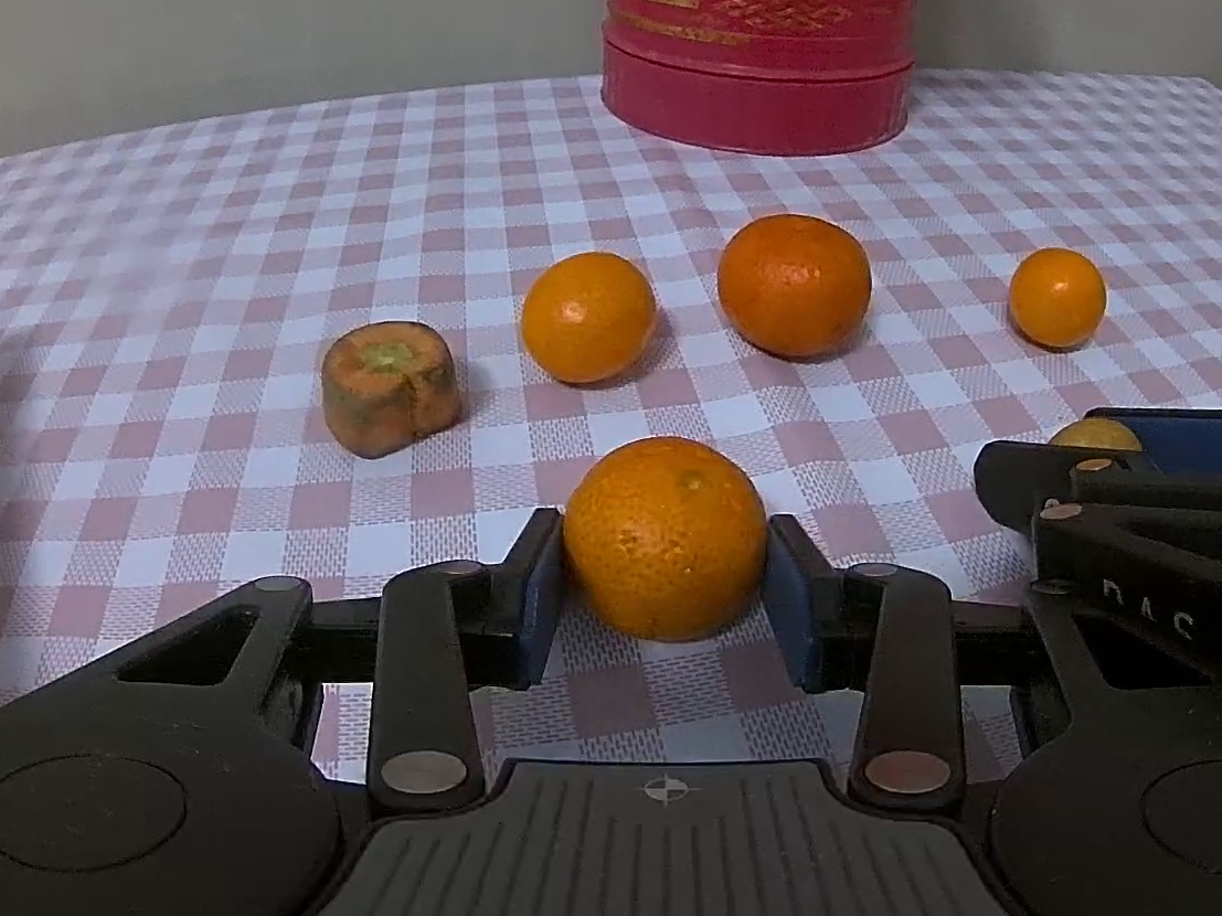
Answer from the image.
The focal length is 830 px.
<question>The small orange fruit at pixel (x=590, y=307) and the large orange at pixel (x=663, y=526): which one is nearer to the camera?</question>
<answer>large orange</answer>
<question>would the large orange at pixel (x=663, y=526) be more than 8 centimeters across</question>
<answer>no</answer>
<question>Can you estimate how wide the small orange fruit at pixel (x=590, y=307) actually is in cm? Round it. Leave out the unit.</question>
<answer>4</answer>
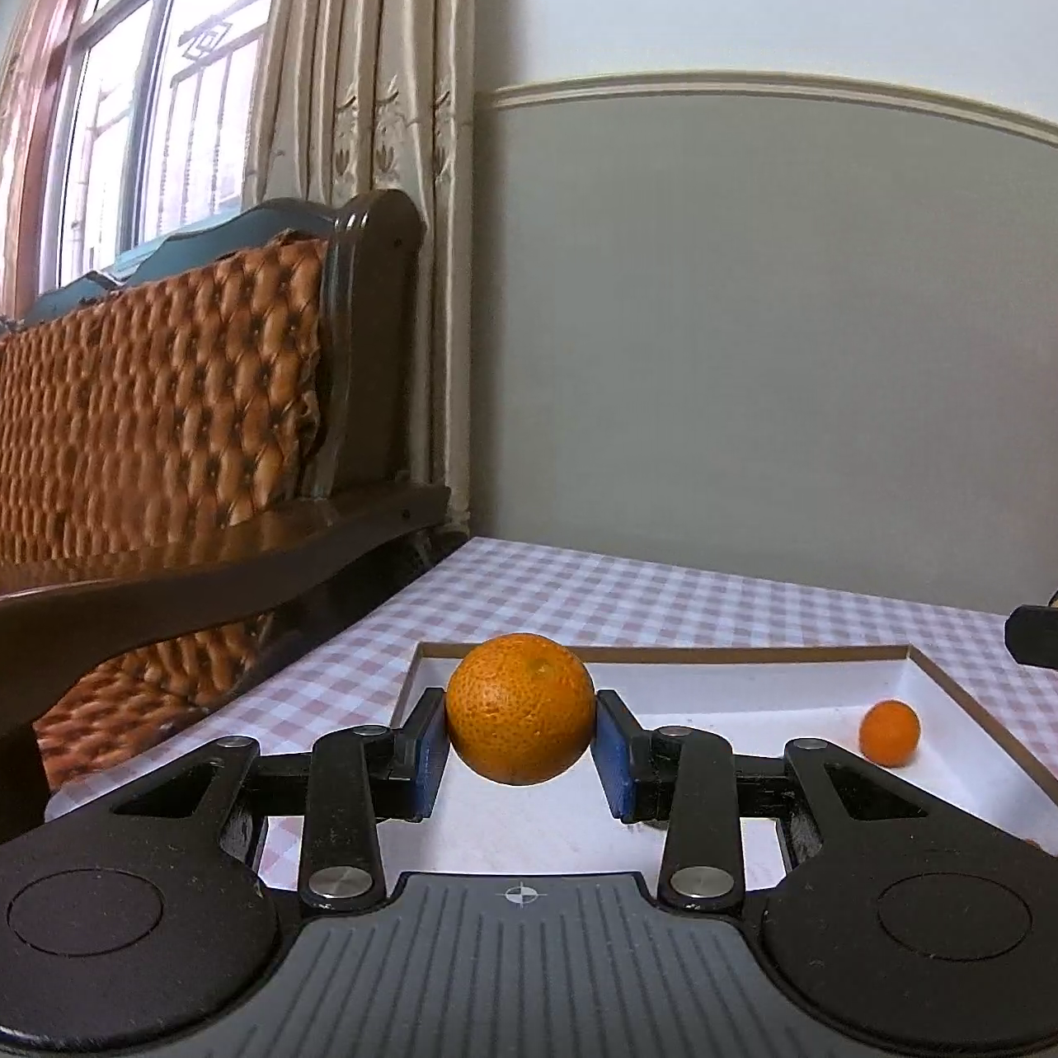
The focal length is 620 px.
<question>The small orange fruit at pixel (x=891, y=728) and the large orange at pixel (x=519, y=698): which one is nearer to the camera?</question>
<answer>large orange</answer>
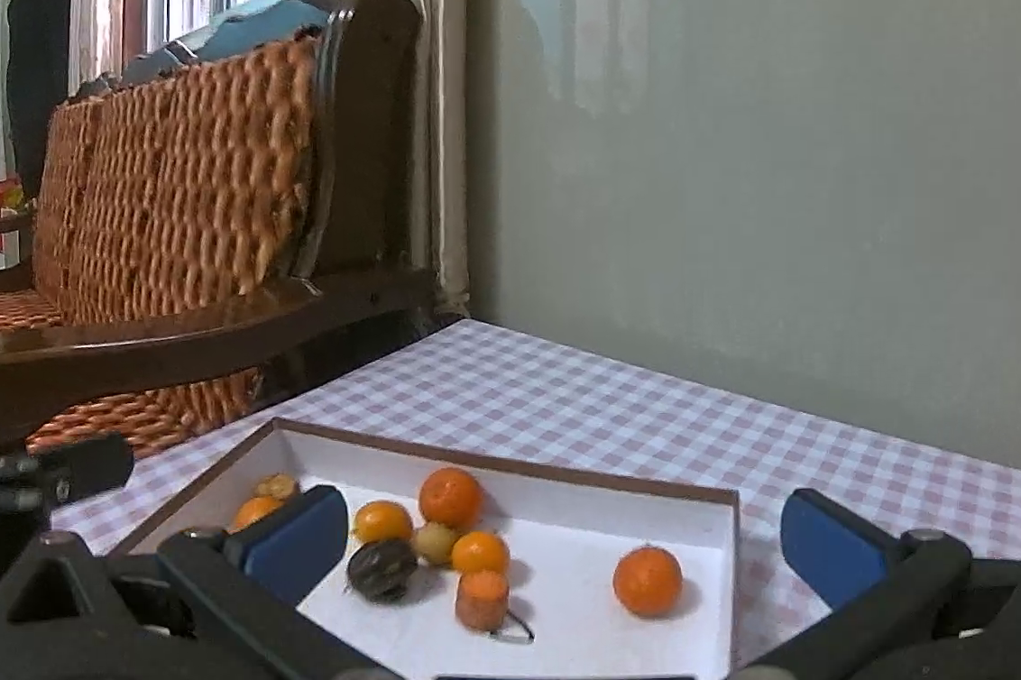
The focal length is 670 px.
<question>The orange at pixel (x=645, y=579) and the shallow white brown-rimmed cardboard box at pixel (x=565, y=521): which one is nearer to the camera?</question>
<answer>orange</answer>
